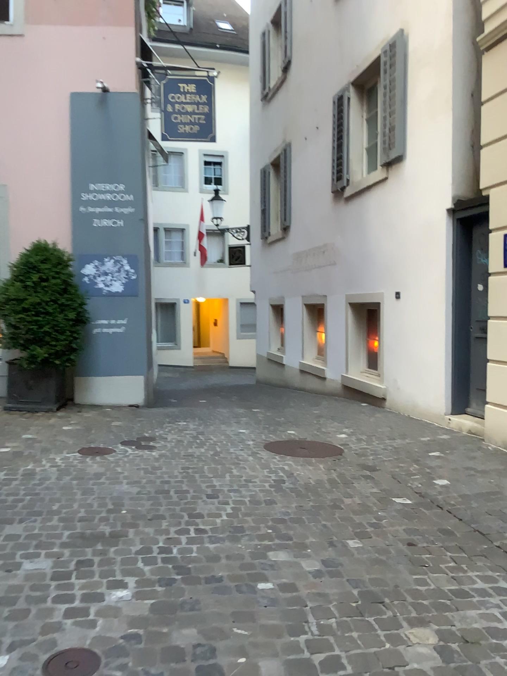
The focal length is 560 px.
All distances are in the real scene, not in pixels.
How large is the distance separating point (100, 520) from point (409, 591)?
5.31 feet

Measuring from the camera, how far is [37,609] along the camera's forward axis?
2145 mm

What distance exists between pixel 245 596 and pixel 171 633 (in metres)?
0.38

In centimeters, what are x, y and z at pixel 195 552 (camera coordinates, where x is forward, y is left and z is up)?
(270, 28, -107)

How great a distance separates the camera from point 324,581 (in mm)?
2477

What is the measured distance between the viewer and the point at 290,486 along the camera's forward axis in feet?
12.4

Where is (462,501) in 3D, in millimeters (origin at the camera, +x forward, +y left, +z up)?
(3533, -1325, -1081)

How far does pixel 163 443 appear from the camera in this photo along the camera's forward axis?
4.91 metres

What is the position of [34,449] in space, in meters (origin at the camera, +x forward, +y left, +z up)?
(4.51, 1.76, -0.95)

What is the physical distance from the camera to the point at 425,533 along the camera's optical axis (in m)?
3.04

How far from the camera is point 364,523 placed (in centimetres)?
315

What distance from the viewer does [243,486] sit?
3.75 metres

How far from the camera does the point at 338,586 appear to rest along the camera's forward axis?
244 centimetres

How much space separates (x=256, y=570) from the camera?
2.55 metres
